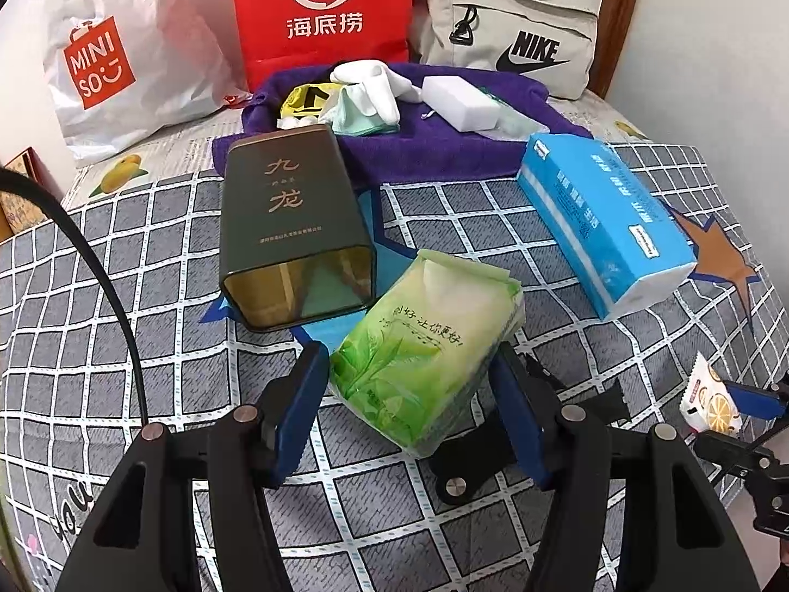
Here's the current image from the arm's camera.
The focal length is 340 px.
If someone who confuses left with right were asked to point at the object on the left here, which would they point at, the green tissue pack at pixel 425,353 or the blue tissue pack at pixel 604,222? the blue tissue pack
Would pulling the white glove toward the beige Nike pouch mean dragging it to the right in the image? yes
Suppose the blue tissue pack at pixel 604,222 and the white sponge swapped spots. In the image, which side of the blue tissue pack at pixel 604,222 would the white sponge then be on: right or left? right
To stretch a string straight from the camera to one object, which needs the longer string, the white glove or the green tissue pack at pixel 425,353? the white glove
